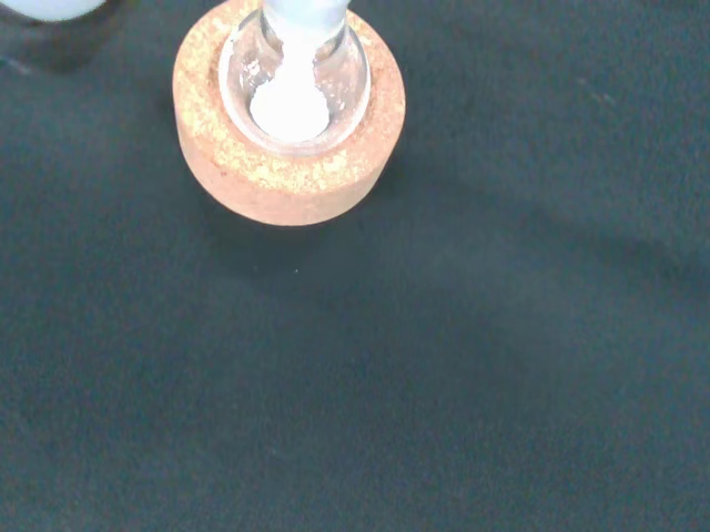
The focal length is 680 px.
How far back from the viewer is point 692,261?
0.278 m

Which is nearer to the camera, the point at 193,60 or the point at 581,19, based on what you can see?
the point at 193,60

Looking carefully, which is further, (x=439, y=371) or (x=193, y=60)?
(x=439, y=371)

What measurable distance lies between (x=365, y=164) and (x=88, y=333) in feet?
0.349

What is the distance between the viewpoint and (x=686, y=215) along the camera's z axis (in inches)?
11.18

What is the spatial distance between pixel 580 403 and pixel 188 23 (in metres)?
0.206

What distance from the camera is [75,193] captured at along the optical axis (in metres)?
0.235

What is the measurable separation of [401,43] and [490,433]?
6.28 inches

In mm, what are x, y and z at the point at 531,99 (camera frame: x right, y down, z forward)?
(73, -71, 286)

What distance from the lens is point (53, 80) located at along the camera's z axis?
0.805 feet

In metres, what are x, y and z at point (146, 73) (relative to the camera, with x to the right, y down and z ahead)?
(-0.078, -0.072, 0.253)

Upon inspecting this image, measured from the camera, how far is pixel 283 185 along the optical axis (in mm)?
218

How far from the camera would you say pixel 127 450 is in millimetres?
214

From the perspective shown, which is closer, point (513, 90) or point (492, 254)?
point (492, 254)

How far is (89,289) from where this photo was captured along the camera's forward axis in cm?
22.6

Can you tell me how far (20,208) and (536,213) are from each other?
0.188 m

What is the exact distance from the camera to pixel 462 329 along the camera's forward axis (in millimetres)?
249

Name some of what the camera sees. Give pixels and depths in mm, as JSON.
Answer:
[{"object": "round-bottom flask", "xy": [292, 82], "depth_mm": 212}]
